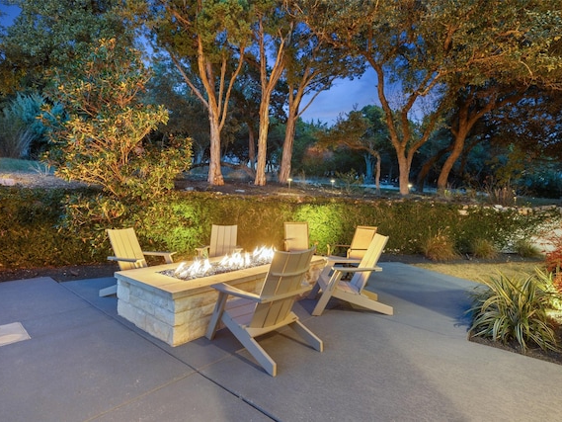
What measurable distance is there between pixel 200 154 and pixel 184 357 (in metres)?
22.8

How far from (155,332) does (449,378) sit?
8.90ft

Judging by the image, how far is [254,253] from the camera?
5.01 m

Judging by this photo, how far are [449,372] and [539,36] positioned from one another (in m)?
7.90

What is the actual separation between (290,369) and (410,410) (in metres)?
0.96

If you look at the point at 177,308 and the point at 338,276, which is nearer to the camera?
the point at 177,308

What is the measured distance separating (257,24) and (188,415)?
454 inches

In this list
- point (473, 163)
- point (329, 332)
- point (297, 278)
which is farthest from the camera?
point (473, 163)

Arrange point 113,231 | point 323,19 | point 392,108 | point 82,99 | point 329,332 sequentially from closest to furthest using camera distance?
point 329,332 < point 113,231 < point 82,99 < point 323,19 < point 392,108

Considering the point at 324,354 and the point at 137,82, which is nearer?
the point at 324,354

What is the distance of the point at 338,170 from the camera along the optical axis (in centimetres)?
2847

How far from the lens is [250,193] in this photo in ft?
32.2

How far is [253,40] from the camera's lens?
11382 mm

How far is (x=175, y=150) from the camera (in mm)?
5640

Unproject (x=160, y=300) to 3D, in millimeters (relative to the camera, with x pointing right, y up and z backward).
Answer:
(-1154, -863, -3139)

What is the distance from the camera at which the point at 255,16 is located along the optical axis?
30.8 ft

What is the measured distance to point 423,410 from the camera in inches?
88.6

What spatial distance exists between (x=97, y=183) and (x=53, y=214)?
0.85 m

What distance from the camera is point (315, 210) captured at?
712 centimetres

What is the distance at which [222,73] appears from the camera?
36.6ft

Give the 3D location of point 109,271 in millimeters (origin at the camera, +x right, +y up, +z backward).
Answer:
(-2879, -1011, -5505)

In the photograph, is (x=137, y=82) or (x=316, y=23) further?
(x=316, y=23)

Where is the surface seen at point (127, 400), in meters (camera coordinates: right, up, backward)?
(-1.06, -1.31, -2.27)
